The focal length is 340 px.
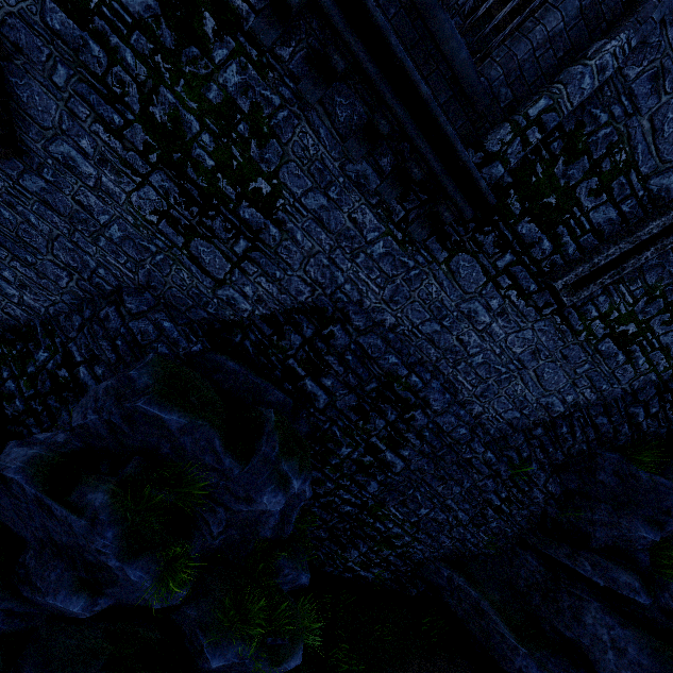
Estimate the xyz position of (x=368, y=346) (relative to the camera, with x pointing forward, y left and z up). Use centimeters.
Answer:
(735, -69, -21)

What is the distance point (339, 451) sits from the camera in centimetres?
857

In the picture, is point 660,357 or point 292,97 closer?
point 292,97

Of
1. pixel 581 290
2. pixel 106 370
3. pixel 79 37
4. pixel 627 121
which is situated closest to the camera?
pixel 79 37

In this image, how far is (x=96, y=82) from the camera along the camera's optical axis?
516 centimetres

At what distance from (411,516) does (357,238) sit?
26.9ft

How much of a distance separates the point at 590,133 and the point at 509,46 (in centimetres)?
182

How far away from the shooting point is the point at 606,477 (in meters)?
9.00

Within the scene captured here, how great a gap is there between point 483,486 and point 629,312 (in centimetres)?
571

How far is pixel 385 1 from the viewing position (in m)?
4.84

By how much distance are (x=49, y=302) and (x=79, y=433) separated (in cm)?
317

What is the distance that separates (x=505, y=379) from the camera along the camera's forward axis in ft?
26.3

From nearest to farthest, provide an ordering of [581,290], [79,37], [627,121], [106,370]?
[79,37] → [627,121] → [581,290] → [106,370]

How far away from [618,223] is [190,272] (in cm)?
798

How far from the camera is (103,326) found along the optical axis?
7.18 m

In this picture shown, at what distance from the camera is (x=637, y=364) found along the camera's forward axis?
7.65 metres

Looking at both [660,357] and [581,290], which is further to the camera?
[660,357]

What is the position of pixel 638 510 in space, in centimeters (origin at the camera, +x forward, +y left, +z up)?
(893, -790, -456)

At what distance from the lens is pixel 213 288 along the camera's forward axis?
23.0 feet

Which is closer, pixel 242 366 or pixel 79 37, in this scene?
pixel 79 37

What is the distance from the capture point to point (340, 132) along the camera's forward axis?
5405 millimetres

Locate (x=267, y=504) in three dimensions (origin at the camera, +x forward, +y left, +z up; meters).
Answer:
(6.45, 1.31, -3.18)

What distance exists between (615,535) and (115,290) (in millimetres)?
13622
